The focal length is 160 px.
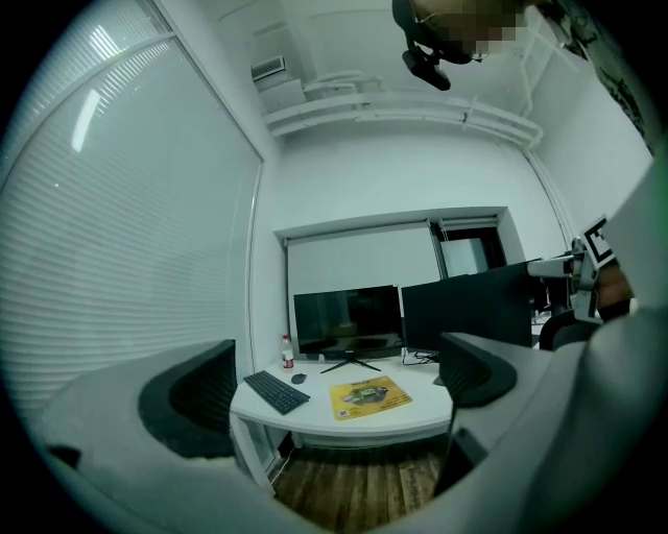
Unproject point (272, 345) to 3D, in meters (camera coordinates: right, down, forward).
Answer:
(-0.463, 0.577, 1.011)

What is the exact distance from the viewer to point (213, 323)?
613 millimetres

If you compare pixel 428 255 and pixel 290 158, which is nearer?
pixel 428 255

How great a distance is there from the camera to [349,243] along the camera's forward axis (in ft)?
4.183

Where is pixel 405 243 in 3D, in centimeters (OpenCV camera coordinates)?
(54.5, -17.7, 120.7)

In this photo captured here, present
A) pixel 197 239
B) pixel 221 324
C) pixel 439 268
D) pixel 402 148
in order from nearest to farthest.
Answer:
pixel 197 239 < pixel 221 324 < pixel 439 268 < pixel 402 148

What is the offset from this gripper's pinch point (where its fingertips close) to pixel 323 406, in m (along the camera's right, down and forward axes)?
(-0.064, 0.484, 0.370)

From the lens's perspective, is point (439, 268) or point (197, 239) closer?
point (197, 239)

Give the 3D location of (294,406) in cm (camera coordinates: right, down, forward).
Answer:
(-15.9, 52.3, 45.8)

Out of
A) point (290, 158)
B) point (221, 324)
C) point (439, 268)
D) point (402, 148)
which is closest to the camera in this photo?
point (221, 324)

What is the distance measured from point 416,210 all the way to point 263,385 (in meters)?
1.464

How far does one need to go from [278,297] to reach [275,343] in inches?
13.81

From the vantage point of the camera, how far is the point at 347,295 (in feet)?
2.849

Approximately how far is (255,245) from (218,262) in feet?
1.027

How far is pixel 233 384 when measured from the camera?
0.086 meters

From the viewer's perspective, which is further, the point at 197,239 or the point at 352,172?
the point at 352,172

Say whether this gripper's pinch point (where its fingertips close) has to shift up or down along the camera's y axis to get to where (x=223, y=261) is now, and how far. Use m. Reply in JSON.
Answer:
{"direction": "up", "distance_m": 0.075}

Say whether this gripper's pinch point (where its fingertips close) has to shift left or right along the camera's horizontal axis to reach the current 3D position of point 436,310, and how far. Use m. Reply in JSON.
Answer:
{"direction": "right", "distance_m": 0.418}

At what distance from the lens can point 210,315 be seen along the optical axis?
605 millimetres

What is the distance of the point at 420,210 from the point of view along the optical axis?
1.093m

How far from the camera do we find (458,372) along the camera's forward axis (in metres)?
0.074

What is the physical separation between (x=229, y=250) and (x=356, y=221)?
90.5 centimetres

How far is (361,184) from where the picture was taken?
47.84 inches

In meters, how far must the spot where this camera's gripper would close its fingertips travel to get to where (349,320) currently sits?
0.786

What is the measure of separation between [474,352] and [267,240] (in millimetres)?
1261

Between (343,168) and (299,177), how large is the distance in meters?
0.422

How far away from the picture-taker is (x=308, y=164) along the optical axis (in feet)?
4.467
